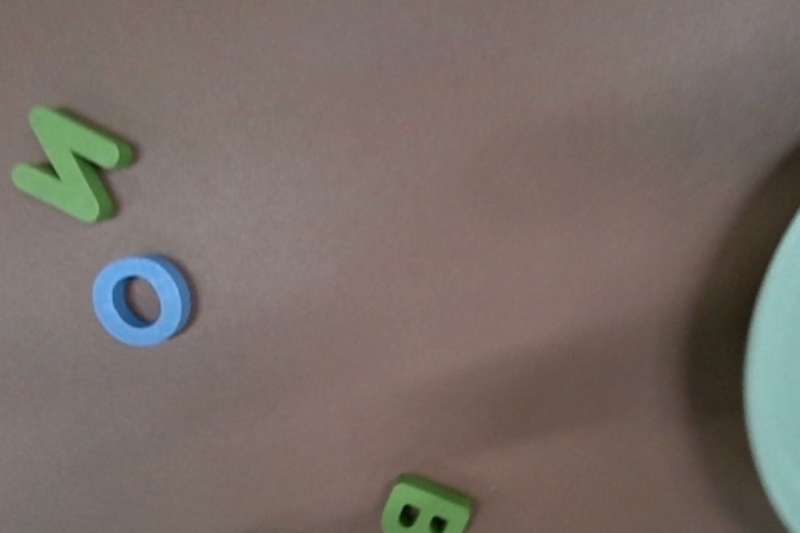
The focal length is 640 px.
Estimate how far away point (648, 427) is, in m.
0.243
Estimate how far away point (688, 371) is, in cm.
23.7
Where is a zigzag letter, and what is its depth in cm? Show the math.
Location: (72, 187)
Edge pixels: (56, 206), (86, 123)
Size in the image = sqrt((86 - 56)^2 + (206 - 123)^2) = 88 px
Physical size ≈ 3.1 cm
Depth = focal length * physical size / size in the image = 640 * 3.1 / 88 = 22.5 cm
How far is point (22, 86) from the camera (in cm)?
21.8
